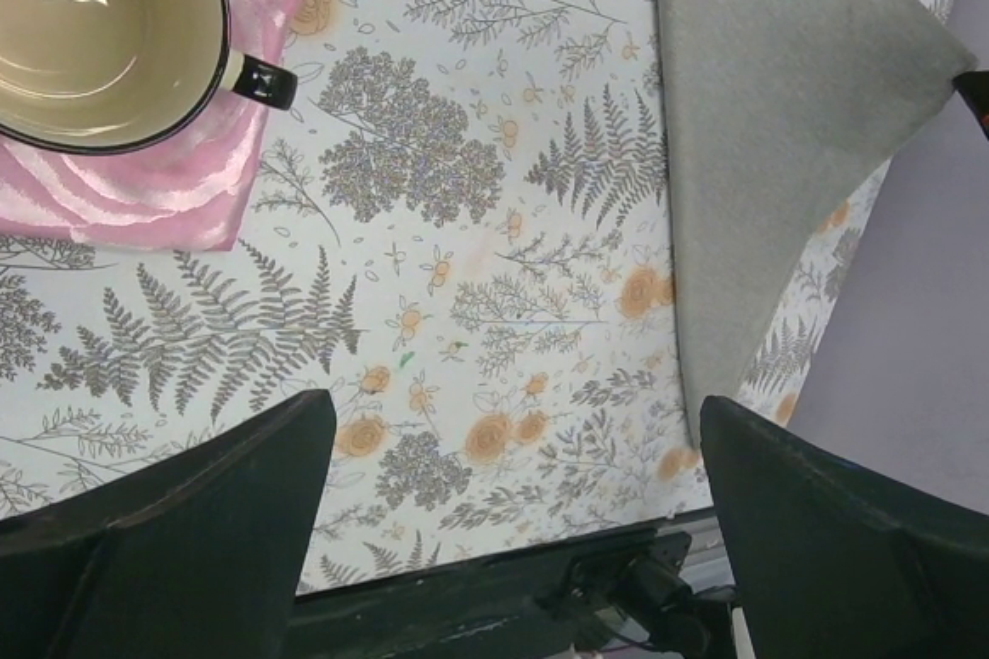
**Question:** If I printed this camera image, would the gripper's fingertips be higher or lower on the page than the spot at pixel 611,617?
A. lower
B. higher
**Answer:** B. higher

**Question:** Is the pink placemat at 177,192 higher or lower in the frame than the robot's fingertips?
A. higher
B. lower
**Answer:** A. higher

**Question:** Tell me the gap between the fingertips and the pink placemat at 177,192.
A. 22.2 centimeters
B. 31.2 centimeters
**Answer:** A. 22.2 centimeters

